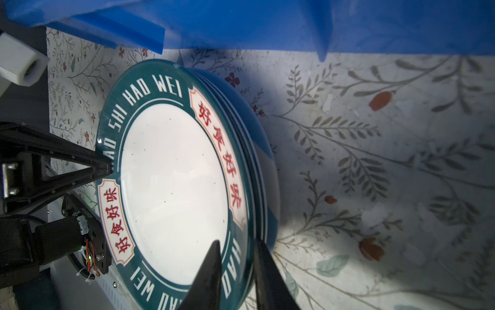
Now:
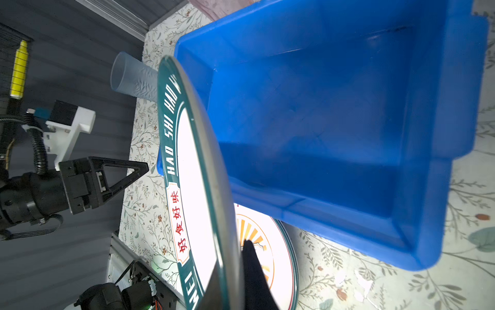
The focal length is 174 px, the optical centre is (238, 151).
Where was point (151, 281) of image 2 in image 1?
[81, 217]
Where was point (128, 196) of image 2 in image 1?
[53, 111]
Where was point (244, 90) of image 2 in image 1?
out of view
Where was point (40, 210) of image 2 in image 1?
out of view
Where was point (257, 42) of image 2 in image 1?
out of view
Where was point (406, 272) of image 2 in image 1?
out of view
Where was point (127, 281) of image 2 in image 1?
[63, 217]
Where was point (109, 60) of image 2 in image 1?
out of view
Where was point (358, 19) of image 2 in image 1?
out of view
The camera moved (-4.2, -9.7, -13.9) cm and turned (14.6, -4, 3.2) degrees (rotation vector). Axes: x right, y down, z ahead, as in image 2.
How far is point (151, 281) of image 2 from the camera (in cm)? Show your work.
Match in image 1: (81, 217)
Lens distortion: small, but non-square pixels can throw off triangulation
Estimated depth ≈ 44.4 cm
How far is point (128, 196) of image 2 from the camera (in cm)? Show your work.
Match in image 1: (53, 111)
Lens distortion: small
With the camera's turn undone = (53, 111) rotated by (-14.6, 4, -3.2) degrees = (79, 166)
Disparity in x = 79 - 128 = -49 px
Pixels from centre = 79 - 238 = -159 px
Depth = (focal length · move right - pixels from centre · move ahead) / disparity = (174 · (-4.2) - (-159) · (-13.9)) / (-49) = (-730.8 - 2210.1) / (-49) = -2940.9 / (-49) = 60.0 cm
